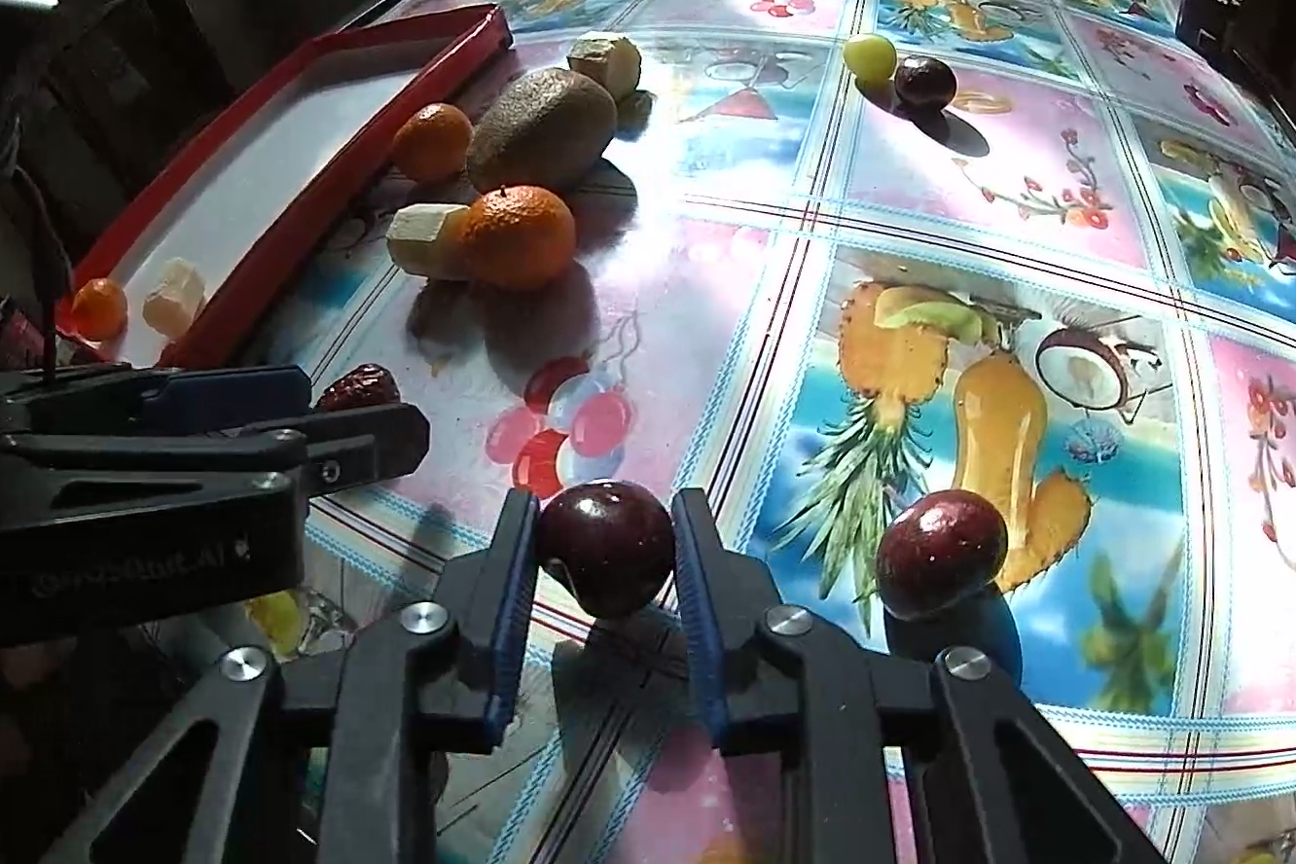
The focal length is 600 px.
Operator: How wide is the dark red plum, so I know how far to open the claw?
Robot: 0.027 metres
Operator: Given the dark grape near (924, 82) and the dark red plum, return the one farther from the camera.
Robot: the dark grape
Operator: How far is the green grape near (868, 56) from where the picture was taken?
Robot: 0.221 metres
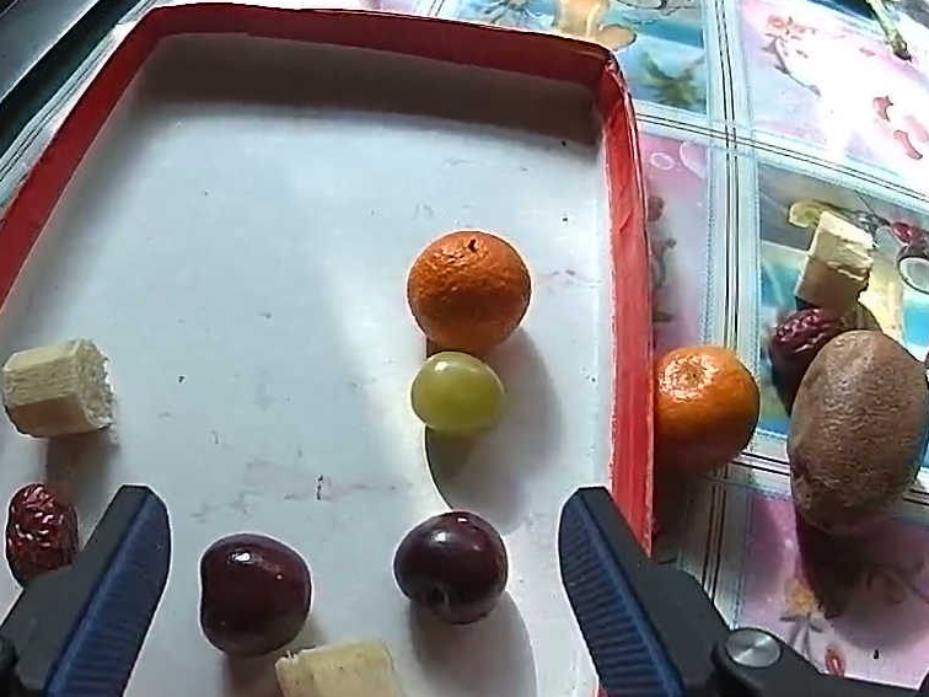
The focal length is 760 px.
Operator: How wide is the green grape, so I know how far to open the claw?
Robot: 0.025 metres
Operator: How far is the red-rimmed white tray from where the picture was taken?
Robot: 0.222 metres
